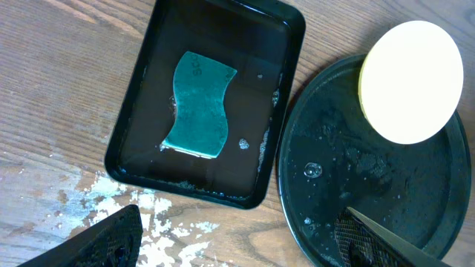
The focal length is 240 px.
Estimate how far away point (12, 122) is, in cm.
26.3
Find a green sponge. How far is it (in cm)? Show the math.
Pixel: (198, 105)
Edge pixels: (191, 154), (209, 58)
Apparent size = sqrt((209 - 191)**2 + (154 - 58)**2) = 98 px
Actual size ~ 12.3 cm
Distance from the camera = focal length * actual size / apparent size = 240 * 12.3 / 98 = 30.1 cm
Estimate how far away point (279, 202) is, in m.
0.342
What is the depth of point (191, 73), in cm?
30.0
